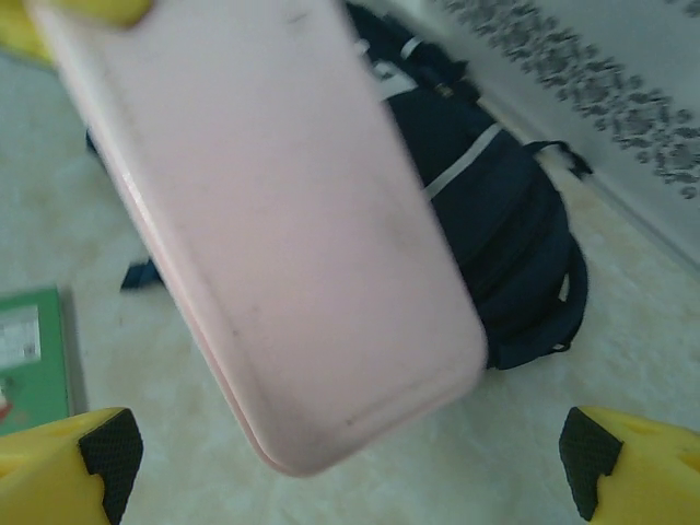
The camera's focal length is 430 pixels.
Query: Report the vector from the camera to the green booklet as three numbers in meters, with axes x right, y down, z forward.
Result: (-0.211, 0.088, 0.286)
